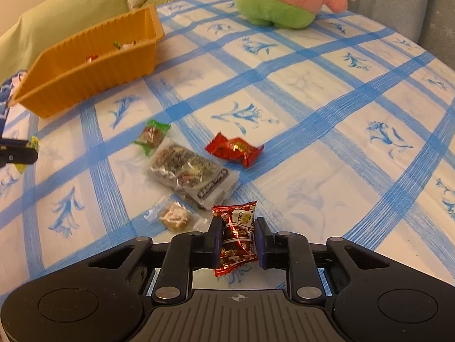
1. I'm about to grab the green-wrapped candy located at [152, 136]. How wide is it, in centimeters? Leave out the unit.
3.5
2. Of the green-wrapped candy located at [152, 136] and the dark red snack packet located at [237, 238], which sits deeper in the scene?
green-wrapped candy
3. What is the distance between the camera and the grey nut packet located at [191, 174], in centimeters? Leave out the unit.
19.8
4. How far away from the viewer does the red candy located at [235, 149] sit, in centimeters? Leave out the unit.
21.6
